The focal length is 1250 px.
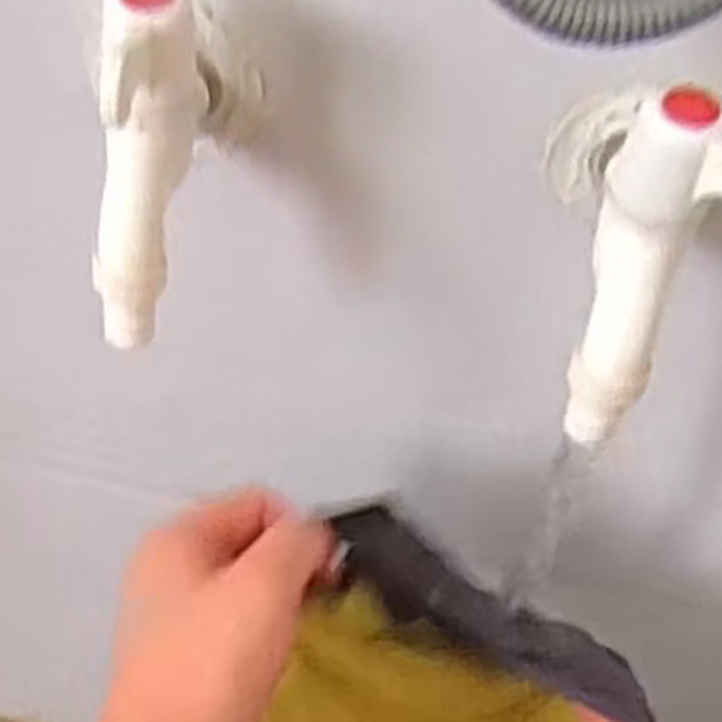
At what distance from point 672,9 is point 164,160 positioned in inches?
5.48

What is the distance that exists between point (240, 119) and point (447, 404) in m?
0.161

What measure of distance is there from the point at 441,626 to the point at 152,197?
19.9 centimetres

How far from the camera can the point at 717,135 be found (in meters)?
0.341

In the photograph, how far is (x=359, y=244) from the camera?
0.457 m

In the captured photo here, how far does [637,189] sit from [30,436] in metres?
0.354

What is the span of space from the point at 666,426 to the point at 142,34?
0.830 feet

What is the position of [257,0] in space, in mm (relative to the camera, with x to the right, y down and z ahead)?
(-32, -108, 392)

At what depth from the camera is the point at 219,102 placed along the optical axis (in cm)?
41.3

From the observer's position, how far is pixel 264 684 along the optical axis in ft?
1.262

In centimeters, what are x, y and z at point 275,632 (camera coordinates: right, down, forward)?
(-2.6, 8.6, 38.8)

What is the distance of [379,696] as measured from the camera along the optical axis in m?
0.487

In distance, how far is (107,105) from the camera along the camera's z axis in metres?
0.316

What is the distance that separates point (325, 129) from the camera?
42.0 cm

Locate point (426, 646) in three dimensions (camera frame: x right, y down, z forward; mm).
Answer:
(25, 108, 472)

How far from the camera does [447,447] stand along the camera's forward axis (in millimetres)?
536

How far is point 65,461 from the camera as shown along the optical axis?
60.5 cm
